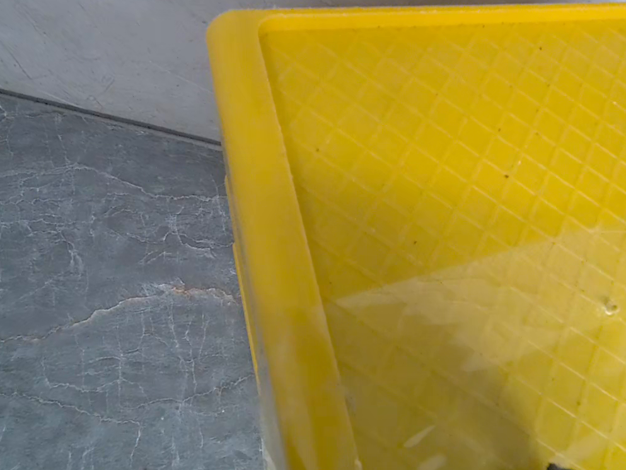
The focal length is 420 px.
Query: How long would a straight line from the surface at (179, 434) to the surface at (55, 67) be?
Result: Measured in 3D, the distance from the surface at (179, 434) to the surface at (55, 67) is 25.8 cm.
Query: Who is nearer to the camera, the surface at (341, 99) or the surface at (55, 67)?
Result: Of the surface at (341, 99) and the surface at (55, 67), the shallower in depth is the surface at (341, 99).
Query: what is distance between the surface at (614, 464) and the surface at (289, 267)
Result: Straight-line distance, the surface at (614, 464) to the surface at (289, 267): 8.7 cm.
